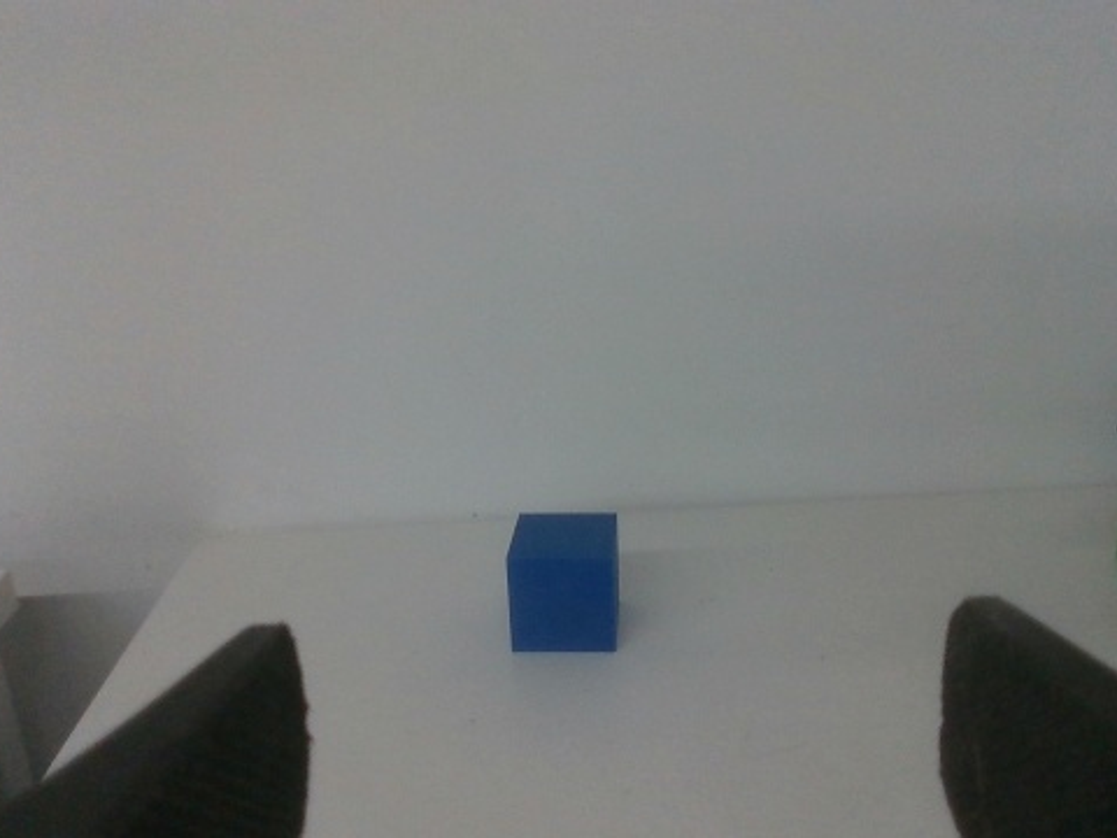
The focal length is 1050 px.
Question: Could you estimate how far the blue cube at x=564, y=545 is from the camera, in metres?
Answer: 0.508m

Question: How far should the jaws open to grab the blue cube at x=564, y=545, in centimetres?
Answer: 5.2cm

